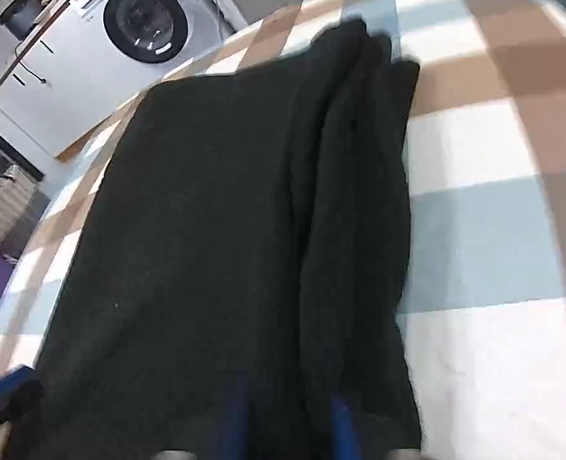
depth of pixel 44,108
A rough figure will do. Spell it out. Two hundred fifty-one centimetres
Quick check: how far is pixel 494,378 from pixel 480,205? A rough figure will do. Spell it out. Eight centimetres
Say the depth of pixel 441,338. A rough figure will do. Spell it out. Fourteen centimetres
